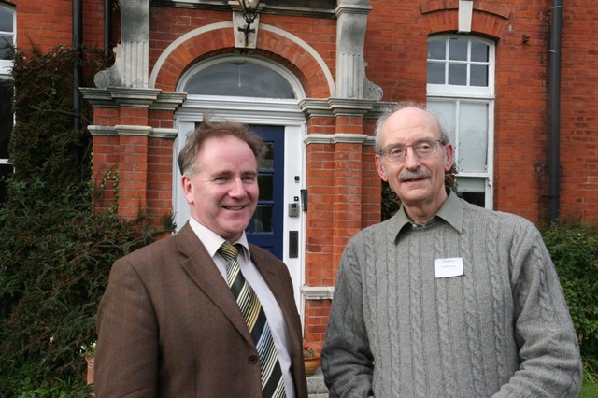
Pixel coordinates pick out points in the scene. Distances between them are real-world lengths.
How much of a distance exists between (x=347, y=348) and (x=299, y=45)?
387cm

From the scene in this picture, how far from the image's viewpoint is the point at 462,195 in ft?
21.2

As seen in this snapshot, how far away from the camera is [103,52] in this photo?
218 inches

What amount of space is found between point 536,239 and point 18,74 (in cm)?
533

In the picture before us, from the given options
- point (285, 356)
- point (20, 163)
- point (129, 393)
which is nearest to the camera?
point (129, 393)

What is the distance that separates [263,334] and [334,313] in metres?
0.48

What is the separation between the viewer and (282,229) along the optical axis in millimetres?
5605

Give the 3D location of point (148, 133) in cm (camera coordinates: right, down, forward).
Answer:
(-141, -62, 500)

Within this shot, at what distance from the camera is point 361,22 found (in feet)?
17.4

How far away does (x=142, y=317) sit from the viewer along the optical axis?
1.64 meters

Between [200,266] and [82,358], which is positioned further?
[82,358]

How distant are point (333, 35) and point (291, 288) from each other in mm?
3837

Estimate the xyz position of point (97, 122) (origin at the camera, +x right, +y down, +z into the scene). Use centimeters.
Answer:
(-191, -72, 507)

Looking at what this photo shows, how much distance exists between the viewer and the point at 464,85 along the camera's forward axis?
6570 millimetres

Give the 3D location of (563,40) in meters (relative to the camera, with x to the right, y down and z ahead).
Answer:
(3.23, -1.93, 6.51)

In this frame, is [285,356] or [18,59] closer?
[285,356]

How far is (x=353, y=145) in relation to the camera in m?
5.35

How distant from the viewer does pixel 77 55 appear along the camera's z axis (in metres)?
5.48

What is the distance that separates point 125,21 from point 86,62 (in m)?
0.85

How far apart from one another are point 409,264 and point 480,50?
5344 millimetres

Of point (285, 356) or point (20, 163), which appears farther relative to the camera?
point (20, 163)

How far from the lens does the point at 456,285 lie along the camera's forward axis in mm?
1914

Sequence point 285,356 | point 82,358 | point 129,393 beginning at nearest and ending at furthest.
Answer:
point 129,393, point 285,356, point 82,358
